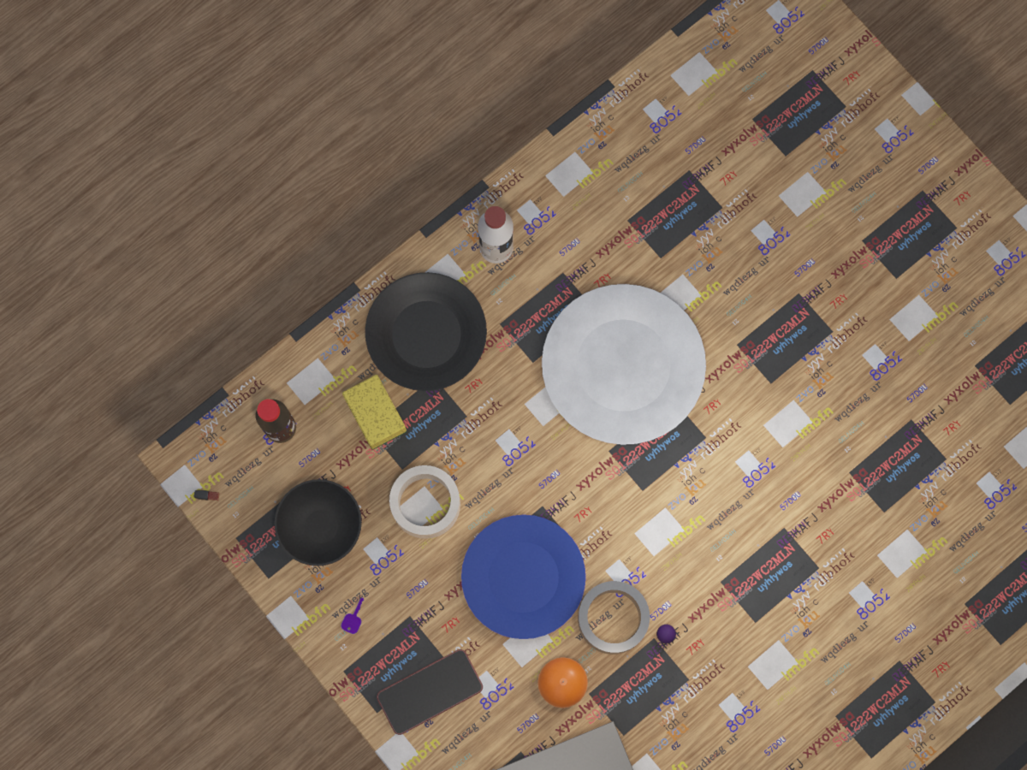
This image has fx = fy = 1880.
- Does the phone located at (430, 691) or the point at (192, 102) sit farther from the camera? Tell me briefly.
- Looks like the point at (192, 102).
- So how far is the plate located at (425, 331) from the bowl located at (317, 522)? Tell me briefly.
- Just about 0.32 meters.
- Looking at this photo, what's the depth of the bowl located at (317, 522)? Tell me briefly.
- Looks like 2.73 meters.
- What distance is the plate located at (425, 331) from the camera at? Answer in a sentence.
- I'd estimate 2.78 meters.
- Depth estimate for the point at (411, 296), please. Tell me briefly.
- Close to 2.79 meters.
